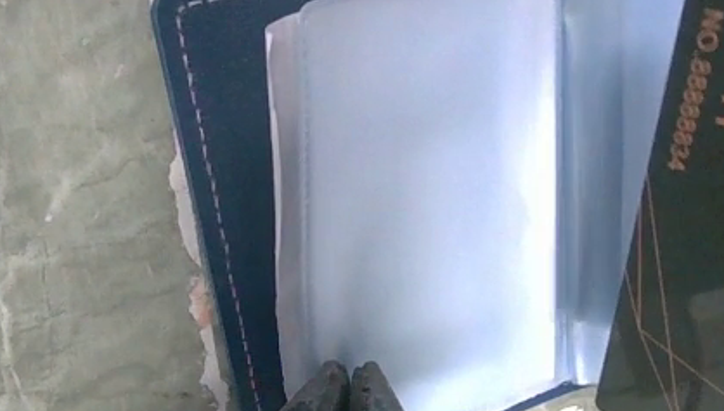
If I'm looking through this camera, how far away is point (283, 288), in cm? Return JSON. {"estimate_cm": 14.0}
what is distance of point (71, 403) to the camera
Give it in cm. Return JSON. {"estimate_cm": 13.3}
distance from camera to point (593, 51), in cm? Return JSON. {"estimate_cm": 15.1}
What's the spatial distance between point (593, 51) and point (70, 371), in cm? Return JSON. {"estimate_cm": 11.6}
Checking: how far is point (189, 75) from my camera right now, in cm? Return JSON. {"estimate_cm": 12.8}
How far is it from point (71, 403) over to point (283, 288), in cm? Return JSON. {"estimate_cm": 4.3}
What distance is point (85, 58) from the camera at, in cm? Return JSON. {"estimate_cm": 12.2}
